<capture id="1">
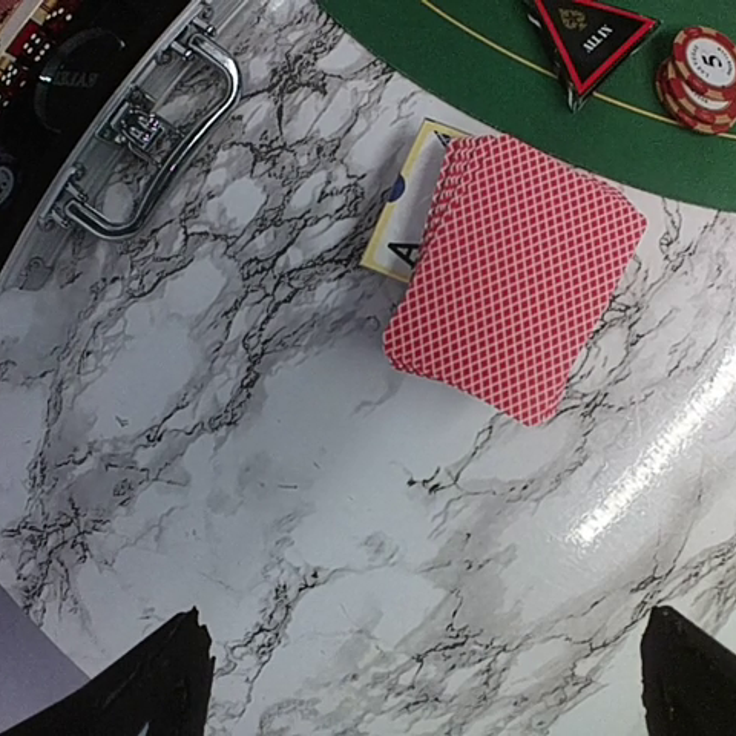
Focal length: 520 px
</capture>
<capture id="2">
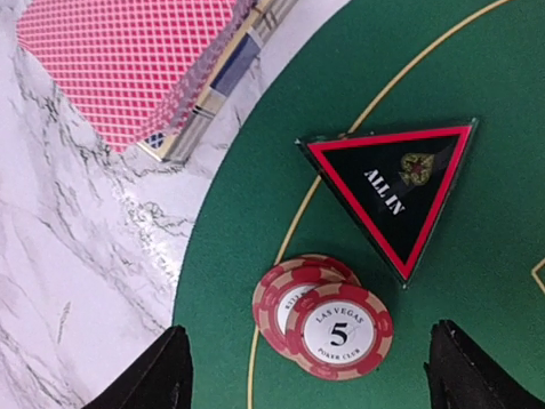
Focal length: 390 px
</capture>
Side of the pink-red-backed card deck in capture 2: left.
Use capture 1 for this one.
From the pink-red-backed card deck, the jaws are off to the left as seen in the photo.
